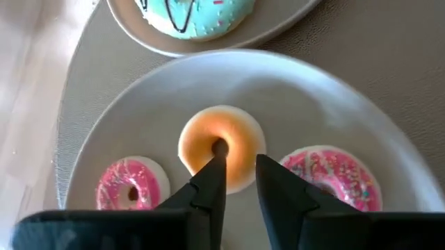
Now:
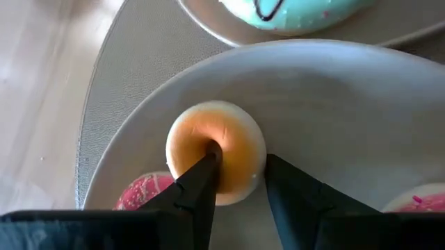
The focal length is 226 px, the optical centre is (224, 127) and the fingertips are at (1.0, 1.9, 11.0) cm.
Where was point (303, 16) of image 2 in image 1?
[205, 26]
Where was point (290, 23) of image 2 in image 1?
[199, 32]
